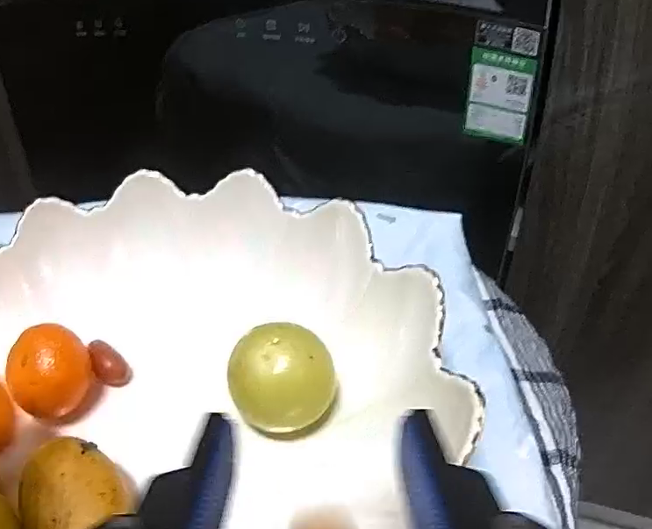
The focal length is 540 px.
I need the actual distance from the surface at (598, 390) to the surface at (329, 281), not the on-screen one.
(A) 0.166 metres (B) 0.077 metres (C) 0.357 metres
C

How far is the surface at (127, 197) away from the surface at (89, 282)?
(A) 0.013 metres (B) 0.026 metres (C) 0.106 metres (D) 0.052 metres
D

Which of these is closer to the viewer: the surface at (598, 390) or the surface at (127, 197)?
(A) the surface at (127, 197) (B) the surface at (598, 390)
A

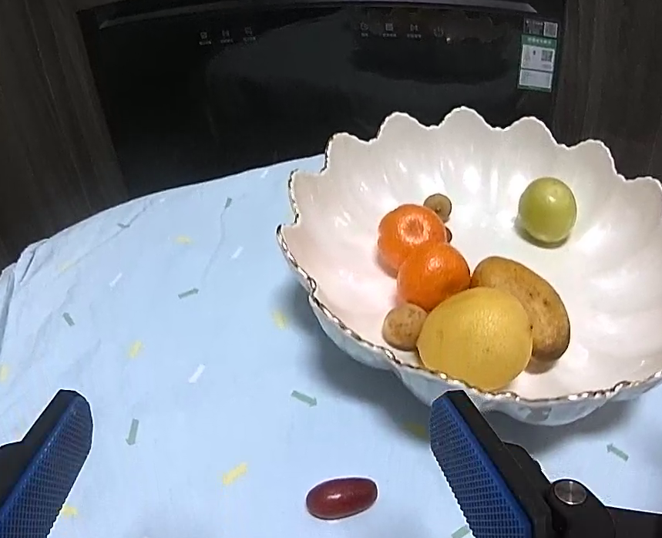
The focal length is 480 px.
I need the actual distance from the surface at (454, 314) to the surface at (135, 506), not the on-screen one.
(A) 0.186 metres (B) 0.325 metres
A

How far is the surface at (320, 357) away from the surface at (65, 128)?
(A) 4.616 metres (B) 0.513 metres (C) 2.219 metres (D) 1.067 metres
B

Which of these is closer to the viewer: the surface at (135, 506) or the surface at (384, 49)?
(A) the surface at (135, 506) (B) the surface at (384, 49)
A

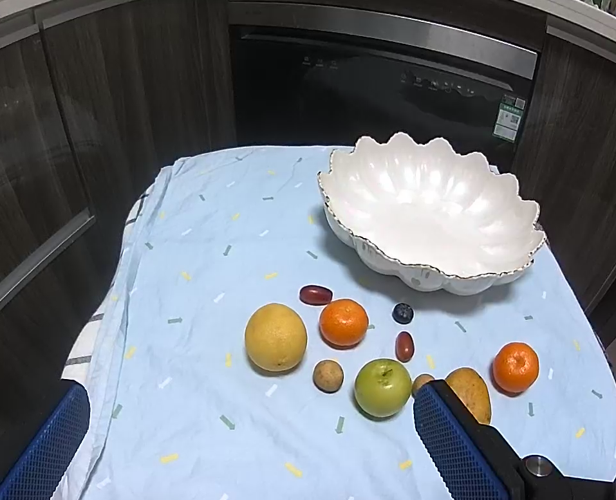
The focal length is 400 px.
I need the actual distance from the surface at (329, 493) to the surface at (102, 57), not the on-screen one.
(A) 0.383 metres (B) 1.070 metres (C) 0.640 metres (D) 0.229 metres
C

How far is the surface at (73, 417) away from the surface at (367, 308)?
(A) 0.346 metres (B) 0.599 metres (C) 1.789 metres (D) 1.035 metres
A

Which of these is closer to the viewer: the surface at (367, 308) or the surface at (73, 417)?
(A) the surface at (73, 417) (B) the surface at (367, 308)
A

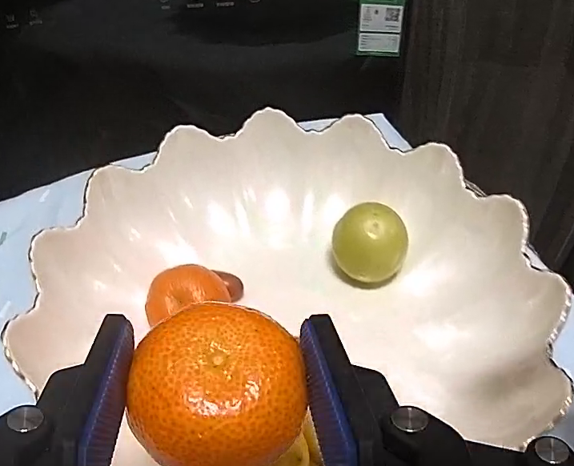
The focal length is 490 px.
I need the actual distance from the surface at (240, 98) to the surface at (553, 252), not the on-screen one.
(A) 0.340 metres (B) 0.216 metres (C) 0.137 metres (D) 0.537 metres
D

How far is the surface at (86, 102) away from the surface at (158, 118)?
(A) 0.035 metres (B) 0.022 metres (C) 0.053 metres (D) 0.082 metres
D

